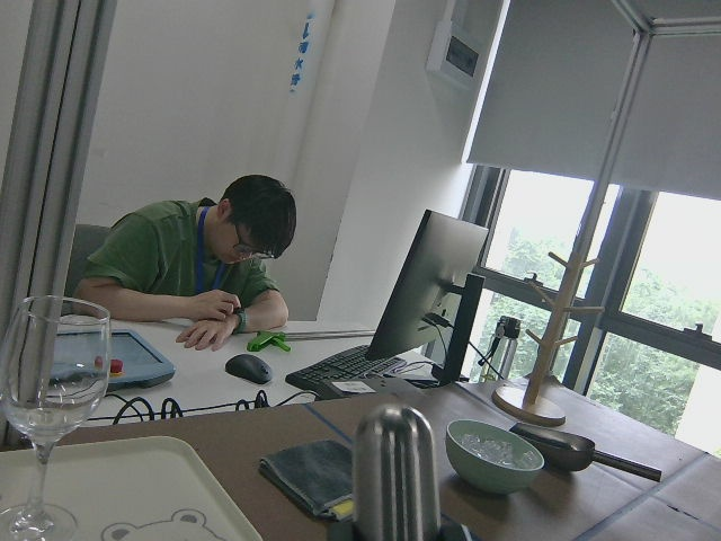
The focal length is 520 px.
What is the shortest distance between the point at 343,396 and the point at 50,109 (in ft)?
2.298

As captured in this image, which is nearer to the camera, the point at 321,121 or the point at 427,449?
the point at 427,449

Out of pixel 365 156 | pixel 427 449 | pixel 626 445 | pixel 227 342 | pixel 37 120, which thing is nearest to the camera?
pixel 427 449

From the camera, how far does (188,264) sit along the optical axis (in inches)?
57.60

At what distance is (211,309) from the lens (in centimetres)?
134.6

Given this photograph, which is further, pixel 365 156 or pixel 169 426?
pixel 365 156

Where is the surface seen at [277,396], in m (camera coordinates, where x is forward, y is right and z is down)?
(1.103, -0.176, 0.258)

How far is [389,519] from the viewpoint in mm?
138

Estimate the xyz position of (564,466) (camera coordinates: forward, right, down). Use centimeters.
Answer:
(81.8, 31.9, 30.1)

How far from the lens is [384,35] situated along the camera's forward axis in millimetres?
2416

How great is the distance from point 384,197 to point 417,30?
817 mm

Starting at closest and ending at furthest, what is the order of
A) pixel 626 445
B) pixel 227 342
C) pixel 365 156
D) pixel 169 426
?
1. pixel 169 426
2. pixel 626 445
3. pixel 227 342
4. pixel 365 156

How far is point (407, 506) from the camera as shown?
0.457 feet

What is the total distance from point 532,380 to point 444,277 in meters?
0.294

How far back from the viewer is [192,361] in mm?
1167

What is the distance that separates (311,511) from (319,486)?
0.128ft

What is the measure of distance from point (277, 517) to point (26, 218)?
14.97 inches

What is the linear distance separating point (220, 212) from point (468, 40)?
192.1 centimetres

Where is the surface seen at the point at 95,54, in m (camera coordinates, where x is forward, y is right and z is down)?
(0.494, -0.252, -0.207)

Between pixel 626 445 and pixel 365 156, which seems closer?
pixel 626 445

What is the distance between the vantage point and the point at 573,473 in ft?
2.729

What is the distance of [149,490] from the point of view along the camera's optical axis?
0.523 meters

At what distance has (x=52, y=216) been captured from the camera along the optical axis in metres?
0.501
